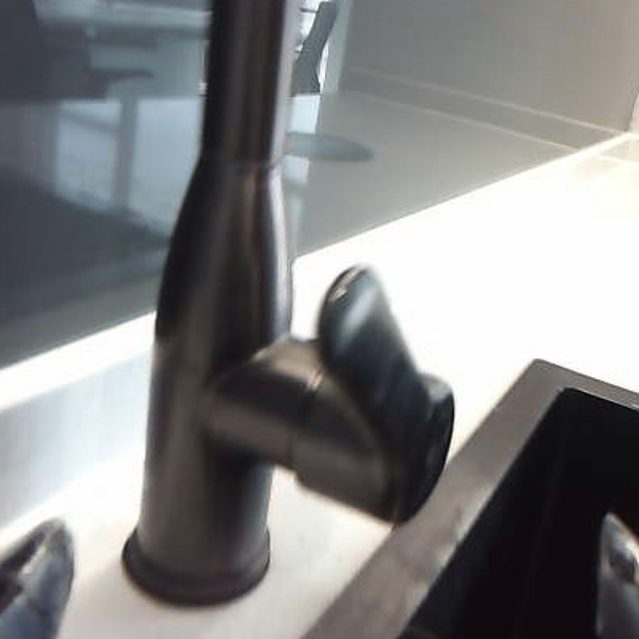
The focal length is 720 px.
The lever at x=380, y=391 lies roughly 6 centimetres from the fingertips.
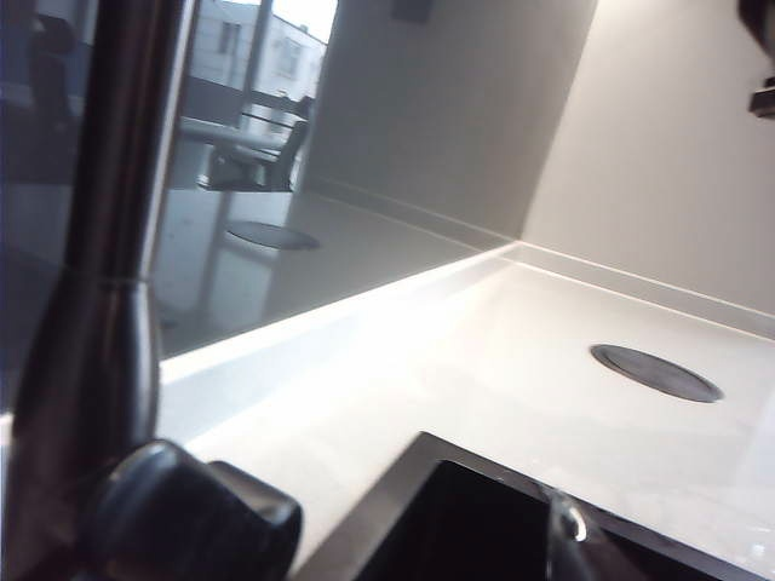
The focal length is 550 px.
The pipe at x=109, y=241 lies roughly 11 centimetres from the fingertips.
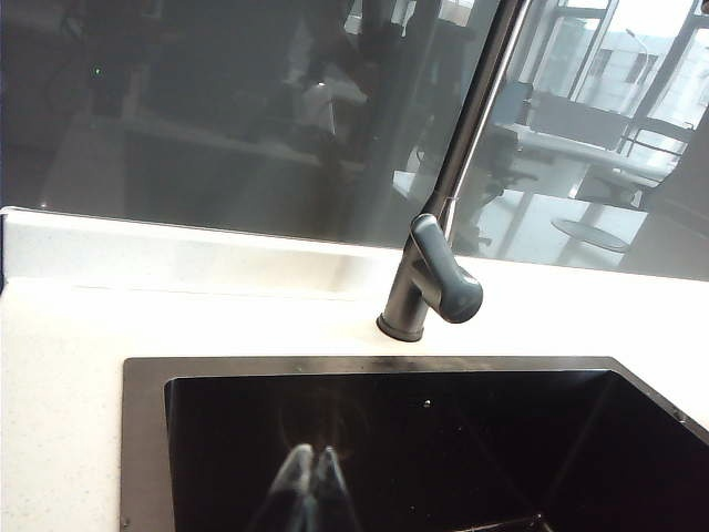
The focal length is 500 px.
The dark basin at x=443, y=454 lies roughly 43 centimetres from the fingertips.
